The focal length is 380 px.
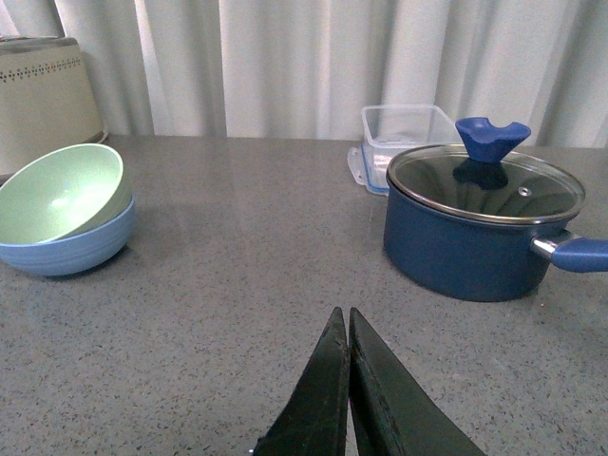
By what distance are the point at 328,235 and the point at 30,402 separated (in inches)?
11.71

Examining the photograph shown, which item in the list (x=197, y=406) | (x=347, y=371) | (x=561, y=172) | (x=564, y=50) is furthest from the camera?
(x=564, y=50)

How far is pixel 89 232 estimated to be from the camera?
12.80 inches

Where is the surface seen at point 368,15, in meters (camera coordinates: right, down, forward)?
(0.104, -0.353, 0.611)

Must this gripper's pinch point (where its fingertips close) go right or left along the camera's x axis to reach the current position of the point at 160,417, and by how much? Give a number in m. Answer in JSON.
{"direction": "left", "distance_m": 0.100}

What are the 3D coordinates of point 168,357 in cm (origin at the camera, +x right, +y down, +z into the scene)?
(-10.1, 9.4, 28.1)

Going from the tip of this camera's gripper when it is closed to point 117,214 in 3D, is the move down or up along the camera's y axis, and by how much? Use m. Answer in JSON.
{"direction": "up", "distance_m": 0.039}

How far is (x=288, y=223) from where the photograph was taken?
452 millimetres

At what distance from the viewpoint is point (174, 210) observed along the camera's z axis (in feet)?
1.590

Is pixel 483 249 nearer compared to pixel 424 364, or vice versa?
pixel 424 364

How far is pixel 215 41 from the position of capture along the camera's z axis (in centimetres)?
67.8

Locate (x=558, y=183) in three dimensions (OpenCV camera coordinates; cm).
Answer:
(22.3, -4.3, 33.0)

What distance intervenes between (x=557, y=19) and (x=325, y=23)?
0.365 meters

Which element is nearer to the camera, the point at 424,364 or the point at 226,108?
the point at 424,364

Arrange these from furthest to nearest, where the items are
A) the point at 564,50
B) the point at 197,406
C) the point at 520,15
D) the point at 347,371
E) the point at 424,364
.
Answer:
the point at 564,50 → the point at 520,15 → the point at 424,364 → the point at 197,406 → the point at 347,371

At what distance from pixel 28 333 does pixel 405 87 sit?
2.079ft

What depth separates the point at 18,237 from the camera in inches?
14.15

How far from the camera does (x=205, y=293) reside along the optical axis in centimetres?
34.4

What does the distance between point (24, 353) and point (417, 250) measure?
1.072ft

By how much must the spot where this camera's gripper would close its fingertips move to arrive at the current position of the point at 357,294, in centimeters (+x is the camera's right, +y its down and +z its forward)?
(4.0, 3.4, 24.0)

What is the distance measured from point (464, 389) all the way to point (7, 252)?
0.376 meters

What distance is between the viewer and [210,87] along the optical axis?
28.66 inches

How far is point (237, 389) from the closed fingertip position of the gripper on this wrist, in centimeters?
18.6

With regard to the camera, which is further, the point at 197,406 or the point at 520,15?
the point at 520,15

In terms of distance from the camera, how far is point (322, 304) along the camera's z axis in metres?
0.331

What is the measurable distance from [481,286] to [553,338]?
6.5cm

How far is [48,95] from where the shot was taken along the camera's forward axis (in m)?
0.564
